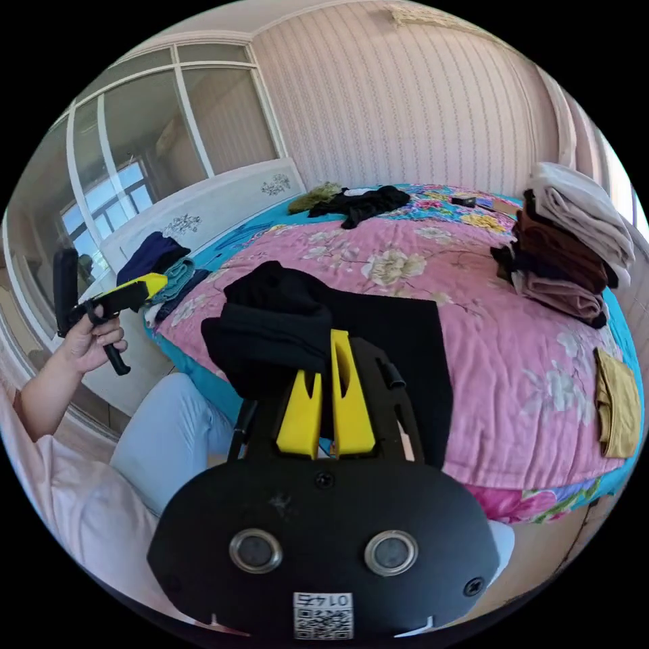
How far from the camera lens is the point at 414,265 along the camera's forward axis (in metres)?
0.459

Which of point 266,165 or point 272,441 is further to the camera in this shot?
point 266,165

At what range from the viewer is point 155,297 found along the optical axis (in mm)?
582

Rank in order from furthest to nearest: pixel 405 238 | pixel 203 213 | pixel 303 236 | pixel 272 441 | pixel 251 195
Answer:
1. pixel 251 195
2. pixel 203 213
3. pixel 303 236
4. pixel 405 238
5. pixel 272 441

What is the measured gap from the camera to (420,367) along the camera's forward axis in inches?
10.34

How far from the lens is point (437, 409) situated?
0.221 metres

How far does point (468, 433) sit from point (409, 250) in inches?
19.87

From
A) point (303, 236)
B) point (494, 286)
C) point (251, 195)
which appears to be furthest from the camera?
point (251, 195)

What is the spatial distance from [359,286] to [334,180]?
6.192 ft

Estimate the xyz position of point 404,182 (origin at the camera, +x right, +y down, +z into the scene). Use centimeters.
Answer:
(73.5, -140.0, 136.2)

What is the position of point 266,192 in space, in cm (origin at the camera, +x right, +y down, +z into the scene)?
(-54.7, -128.7, 143.0)

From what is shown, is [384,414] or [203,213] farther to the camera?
[203,213]

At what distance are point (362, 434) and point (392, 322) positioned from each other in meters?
0.290

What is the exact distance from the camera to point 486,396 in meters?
0.205

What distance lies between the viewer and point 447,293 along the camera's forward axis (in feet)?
1.188

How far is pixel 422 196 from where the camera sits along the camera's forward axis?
96.7 centimetres

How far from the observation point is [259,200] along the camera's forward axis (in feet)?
4.586

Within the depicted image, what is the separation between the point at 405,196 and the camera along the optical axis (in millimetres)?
873

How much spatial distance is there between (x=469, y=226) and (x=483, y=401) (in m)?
0.744

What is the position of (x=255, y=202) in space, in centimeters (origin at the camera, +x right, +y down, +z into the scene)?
(-61.3, -113.0, 137.2)

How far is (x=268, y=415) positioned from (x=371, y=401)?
0.042m

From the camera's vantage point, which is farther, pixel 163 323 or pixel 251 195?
pixel 251 195

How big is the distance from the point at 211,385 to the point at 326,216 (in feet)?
3.310
